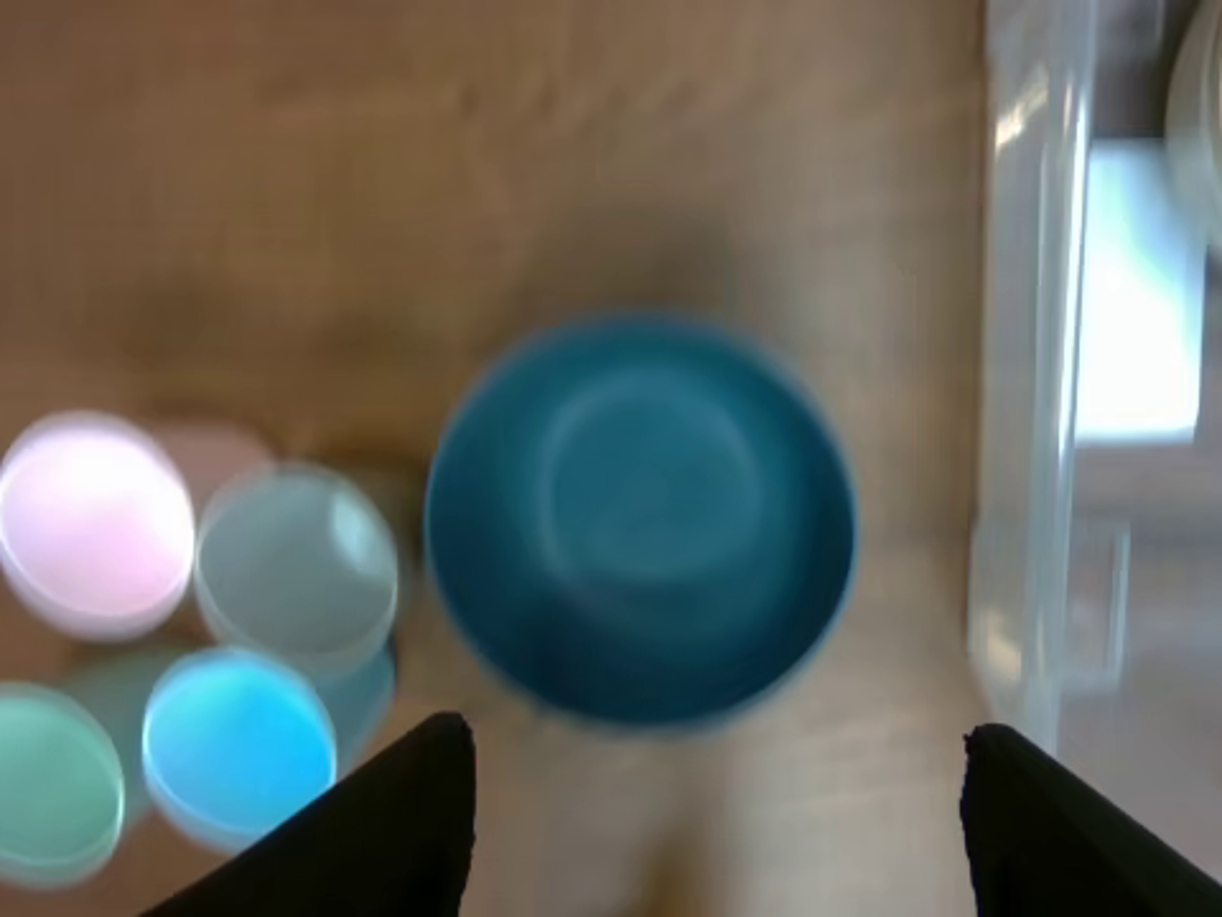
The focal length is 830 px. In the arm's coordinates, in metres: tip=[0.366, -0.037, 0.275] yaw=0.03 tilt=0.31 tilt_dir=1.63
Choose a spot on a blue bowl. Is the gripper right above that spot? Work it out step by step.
Blue bowl: at (640, 520)
Going straight down, the gripper lands at: (731, 444)
Gap right in the image ~ -0.041 m
Gap up in the image ~ -0.036 m
Image right, in the arm's axes = (cos(yaw), sin(yaw)) = (cos(0.03), sin(0.03)) = (1.000, 0.030)
Image up, in the arm's axes = (-sin(yaw), cos(yaw)) = (-0.030, 1.000)
Move = gap right * image right + gap up * image up = -0.041 * (1.000, 0.030) + (-0.036) * (-0.030, 1.000) = (-0.040, -0.037) m
Target = tip + move = (0.366, -0.037) + (-0.040, -0.037) = (0.326, -0.074) m
Length of the move = sqrt((-0.040)**2 + (-0.037)**2) = 0.054 m
Lined up (within 0.02 m)? 0.054 >= 0.02, so no
